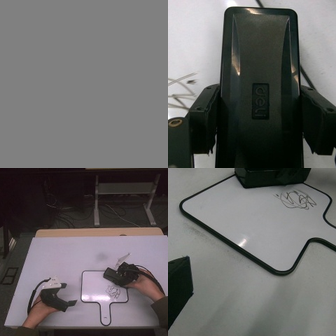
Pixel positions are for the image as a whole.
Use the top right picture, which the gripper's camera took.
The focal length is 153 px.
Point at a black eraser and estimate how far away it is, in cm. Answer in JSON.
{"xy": [260, 87], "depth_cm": 7.9}
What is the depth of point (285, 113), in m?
0.08
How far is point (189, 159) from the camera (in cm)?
4.6
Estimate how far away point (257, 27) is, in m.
0.09
